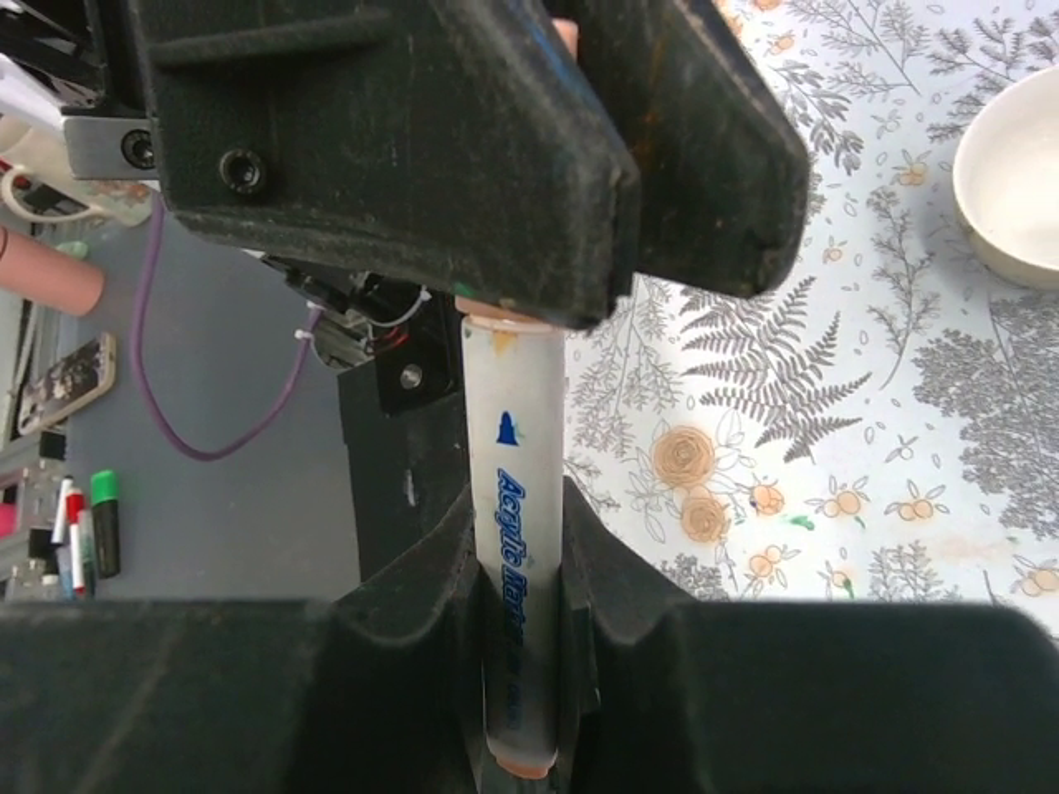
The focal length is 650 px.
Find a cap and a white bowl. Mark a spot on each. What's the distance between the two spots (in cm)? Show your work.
Cap: at (105, 480), depth ≈ 63.9 cm
White bowl: at (1005, 169), depth ≈ 35.2 cm
Difference across the image ≈ 71.2 cm
Depth difference = 63.9 - 35.2 = 28.7 cm
Distance = sqrt(difference across the image^2 + depth difference^2) = sqrt(71.2^2 + 28.7^2) = 76.8 cm
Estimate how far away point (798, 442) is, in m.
0.387
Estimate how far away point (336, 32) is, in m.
0.069
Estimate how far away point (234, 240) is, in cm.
8.8
